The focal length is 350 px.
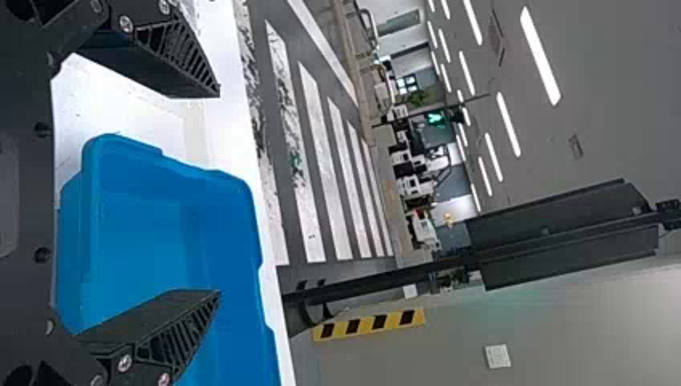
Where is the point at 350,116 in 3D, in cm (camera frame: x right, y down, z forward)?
(8.8, -129.6, 605.6)

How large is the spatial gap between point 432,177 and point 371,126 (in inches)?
67.50

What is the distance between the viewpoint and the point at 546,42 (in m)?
3.948

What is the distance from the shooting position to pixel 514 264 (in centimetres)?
154.9

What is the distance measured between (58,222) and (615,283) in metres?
2.504

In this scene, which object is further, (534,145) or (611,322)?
(534,145)

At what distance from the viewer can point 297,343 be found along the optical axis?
7.302 feet

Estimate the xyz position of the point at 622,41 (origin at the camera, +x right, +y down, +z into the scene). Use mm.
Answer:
(2220, -1207, 2778)

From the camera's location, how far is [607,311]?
6.454ft

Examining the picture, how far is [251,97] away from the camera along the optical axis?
251.6cm

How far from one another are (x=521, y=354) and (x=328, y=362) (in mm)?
1228

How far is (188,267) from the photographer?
0.445 metres

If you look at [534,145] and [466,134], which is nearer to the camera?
[534,145]

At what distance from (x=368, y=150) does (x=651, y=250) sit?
5.610 metres

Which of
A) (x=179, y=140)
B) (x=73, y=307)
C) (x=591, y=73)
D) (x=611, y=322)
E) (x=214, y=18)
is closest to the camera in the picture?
(x=73, y=307)

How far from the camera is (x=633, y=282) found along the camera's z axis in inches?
76.73

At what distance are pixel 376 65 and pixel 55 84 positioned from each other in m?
7.152

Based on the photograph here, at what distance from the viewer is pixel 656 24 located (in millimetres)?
2415

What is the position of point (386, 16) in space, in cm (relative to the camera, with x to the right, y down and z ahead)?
(78.3, -338.2, 673.1)

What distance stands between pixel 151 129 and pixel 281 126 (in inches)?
100.12

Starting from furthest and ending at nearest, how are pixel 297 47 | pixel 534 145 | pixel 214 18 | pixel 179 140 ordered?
pixel 534 145
pixel 297 47
pixel 214 18
pixel 179 140

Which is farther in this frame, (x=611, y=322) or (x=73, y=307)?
(x=611, y=322)

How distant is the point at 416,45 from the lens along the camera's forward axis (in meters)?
7.050
